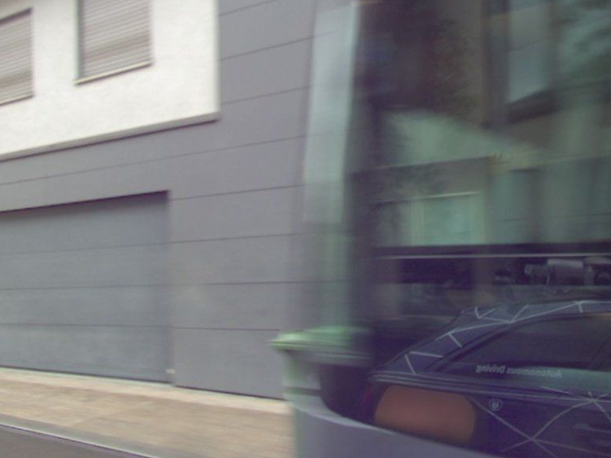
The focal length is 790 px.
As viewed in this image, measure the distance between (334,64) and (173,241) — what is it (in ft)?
23.9

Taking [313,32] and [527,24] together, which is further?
[313,32]

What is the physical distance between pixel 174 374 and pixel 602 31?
801 cm

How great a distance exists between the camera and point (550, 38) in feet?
6.29

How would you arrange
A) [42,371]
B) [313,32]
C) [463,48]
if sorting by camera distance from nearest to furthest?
[463,48], [313,32], [42,371]

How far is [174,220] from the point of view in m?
9.39

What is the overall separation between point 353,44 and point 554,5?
1.57 ft

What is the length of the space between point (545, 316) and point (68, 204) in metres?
6.65

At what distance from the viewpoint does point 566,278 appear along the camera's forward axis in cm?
681

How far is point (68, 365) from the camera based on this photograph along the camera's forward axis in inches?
417

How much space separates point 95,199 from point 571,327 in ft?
20.8

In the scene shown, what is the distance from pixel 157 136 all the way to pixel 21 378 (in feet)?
12.6

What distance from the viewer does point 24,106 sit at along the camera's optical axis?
36.8 feet

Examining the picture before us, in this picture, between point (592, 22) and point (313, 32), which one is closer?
point (592, 22)

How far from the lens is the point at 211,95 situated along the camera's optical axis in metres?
9.24

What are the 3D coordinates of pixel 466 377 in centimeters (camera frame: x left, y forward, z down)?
(-150, 752, 136)

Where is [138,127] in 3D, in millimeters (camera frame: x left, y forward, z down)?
(2105, 9905, -1229)

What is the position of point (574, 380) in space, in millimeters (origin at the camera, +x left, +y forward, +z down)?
(-2070, 6217, 1144)

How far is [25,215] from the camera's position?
11178mm

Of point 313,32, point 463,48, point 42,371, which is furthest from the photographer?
point 42,371

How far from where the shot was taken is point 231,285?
8882 mm

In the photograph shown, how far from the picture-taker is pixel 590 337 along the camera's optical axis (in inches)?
242
